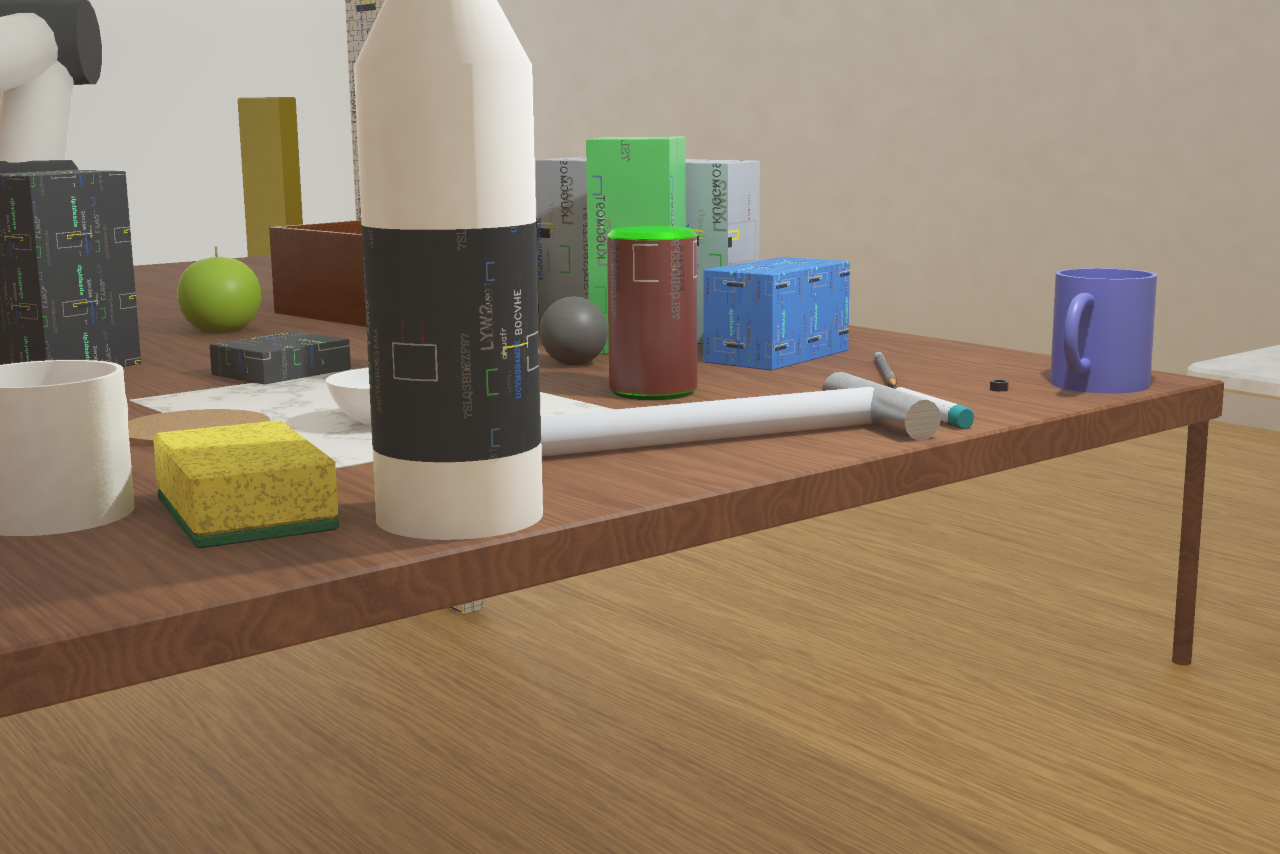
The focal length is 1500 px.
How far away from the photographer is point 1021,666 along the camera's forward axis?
7.521ft

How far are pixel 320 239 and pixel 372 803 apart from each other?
749mm

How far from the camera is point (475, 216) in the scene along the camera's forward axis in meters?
0.724

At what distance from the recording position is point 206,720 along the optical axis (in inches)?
83.54

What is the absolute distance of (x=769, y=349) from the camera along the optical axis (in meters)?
1.213

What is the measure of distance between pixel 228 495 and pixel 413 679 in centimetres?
156.5

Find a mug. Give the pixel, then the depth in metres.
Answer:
(63, 447), 0.766 metres

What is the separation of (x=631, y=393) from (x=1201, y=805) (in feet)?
3.688

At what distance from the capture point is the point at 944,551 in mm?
2876

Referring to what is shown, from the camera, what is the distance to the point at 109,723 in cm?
211.5

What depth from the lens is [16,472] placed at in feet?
2.499

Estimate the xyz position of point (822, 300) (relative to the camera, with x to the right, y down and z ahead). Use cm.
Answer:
(15.3, -10.6, 126.3)

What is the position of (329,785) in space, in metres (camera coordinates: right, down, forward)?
(-0.396, 0.457, 1.916)

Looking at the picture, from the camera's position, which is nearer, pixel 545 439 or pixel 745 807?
pixel 545 439

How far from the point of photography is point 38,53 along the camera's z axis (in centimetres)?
143.0

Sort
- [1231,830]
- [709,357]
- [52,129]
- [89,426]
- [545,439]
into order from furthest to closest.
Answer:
[1231,830]
[52,129]
[709,357]
[545,439]
[89,426]

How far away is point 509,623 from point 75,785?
781mm

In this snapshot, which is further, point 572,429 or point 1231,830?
point 1231,830

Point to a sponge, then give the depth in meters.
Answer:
[245,483], 0.748 meters
